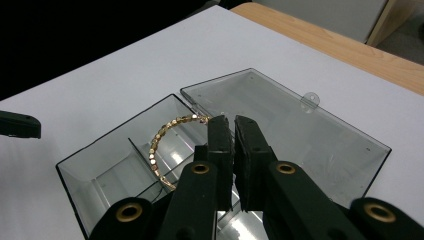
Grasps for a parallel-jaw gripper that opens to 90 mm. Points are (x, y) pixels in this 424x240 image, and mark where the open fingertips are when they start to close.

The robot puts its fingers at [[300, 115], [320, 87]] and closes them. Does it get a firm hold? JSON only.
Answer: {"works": true}

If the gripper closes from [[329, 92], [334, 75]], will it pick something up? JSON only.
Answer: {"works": false, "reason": "misses"}

